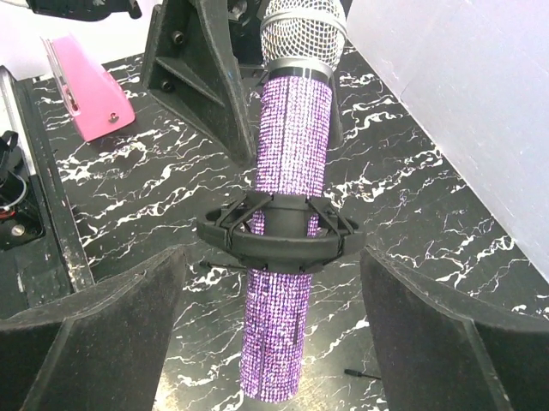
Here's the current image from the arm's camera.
Measured sideways from the fingers, the position of the purple rhinestone microphone is 0.017m to the right.
Depth-wise, along the approach, the purple rhinestone microphone lies in front of the fingers by 0.102m.
